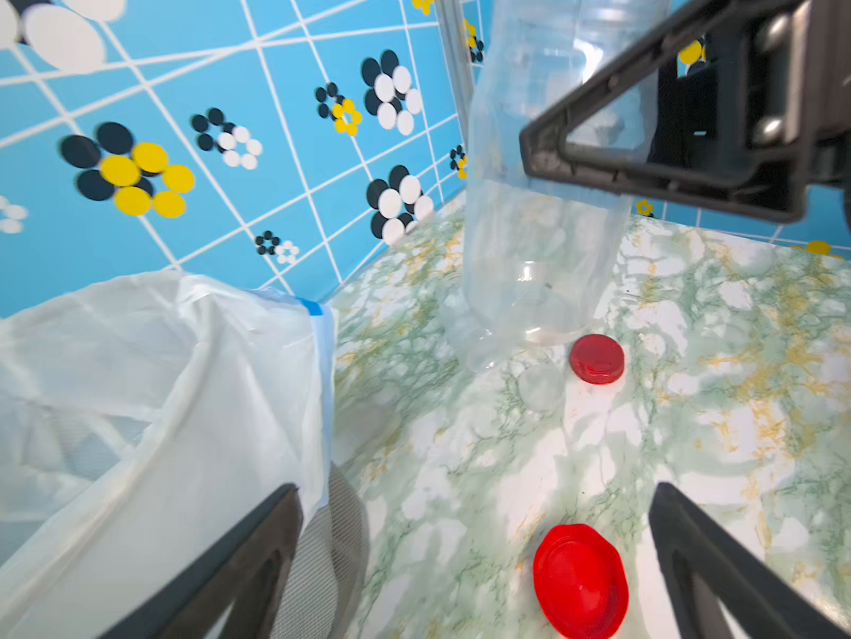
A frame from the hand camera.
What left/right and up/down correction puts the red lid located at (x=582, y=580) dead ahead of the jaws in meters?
Right 0.097 m, then down 0.247 m
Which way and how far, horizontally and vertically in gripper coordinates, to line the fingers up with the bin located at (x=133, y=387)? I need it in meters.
Left 0.279 m, then down 0.107 m
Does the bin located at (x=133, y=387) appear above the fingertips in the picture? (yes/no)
Yes
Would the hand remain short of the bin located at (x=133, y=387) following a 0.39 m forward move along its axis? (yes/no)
No
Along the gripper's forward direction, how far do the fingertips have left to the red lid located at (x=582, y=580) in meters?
0.107 m
